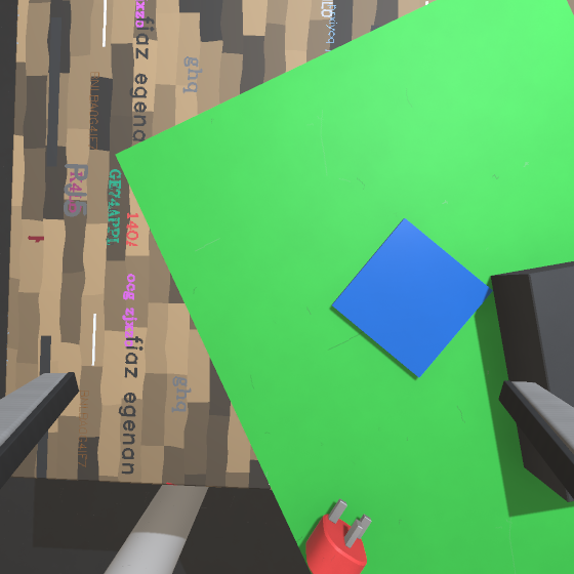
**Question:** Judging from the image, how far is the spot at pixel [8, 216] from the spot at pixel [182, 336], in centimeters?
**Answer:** In the real scene, the spot at pixel [8, 216] and the spot at pixel [182, 336] are separated by 94.1cm, point to point.

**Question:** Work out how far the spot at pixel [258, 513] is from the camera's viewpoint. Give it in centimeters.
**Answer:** The spot at pixel [258, 513] sits 95.5cm from the camera.

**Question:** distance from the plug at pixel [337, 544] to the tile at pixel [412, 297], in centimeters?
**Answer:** The distance separating the plug at pixel [337, 544] and the tile at pixel [412, 297] is roughly 18.6cm.

